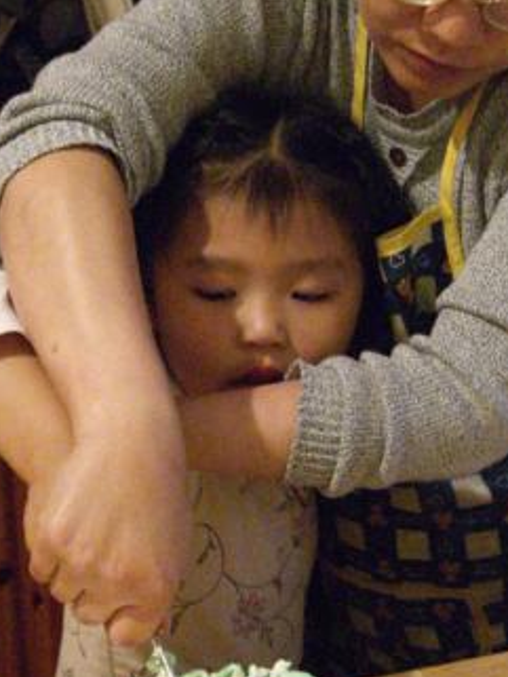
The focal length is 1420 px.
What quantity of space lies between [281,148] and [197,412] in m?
0.26

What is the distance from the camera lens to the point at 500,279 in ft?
3.26

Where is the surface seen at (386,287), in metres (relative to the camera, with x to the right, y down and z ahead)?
(0.11, -0.04, 1.19)

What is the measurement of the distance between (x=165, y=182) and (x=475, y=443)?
0.36 m

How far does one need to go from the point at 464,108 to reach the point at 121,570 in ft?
1.60

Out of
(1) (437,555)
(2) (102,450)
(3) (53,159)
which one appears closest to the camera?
(2) (102,450)

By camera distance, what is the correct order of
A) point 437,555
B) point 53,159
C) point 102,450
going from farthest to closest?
point 437,555 > point 53,159 > point 102,450

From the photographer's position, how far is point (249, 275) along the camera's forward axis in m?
1.14

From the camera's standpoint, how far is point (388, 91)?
118cm

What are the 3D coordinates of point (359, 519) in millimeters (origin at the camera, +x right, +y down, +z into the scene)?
(95, 163, 1266)

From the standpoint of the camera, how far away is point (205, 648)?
1191 millimetres

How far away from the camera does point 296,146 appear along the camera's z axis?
115cm

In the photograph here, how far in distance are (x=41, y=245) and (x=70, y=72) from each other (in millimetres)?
149

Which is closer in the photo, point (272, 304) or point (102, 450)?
point (102, 450)

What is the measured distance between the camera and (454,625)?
51.2 inches

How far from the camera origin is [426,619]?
1.30 meters

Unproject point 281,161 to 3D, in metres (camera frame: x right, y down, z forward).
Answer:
(0.02, -0.14, 1.14)

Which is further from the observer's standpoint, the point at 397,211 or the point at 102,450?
the point at 397,211

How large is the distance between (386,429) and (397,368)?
5 centimetres

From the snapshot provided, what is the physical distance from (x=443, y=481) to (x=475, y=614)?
0.15 meters

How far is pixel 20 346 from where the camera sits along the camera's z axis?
1010 millimetres

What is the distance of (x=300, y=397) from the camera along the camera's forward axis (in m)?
0.97

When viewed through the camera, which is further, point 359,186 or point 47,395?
point 359,186
